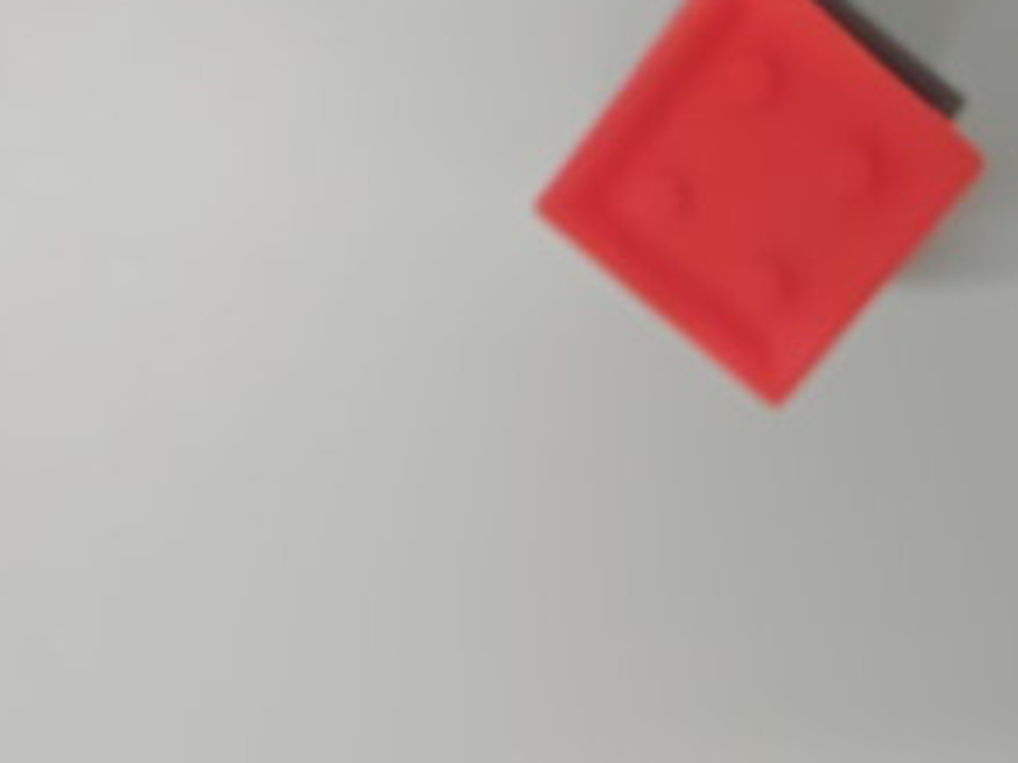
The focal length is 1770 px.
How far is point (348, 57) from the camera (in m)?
0.387
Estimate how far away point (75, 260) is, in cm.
39.9
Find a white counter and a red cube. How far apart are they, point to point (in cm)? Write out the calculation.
White counter: at (257, 635), depth ≈ 42.7 cm
Red cube: at (760, 166), depth ≈ 29.4 cm
Difference across the image ≈ 14.2 cm
Depth difference = 42.7 - 29.4 = 13.3 cm
Straight-line distance = √(difference across the image² + depth difference²) = √(14.2² + 13.3²) = 19.5 cm
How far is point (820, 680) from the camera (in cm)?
43.3
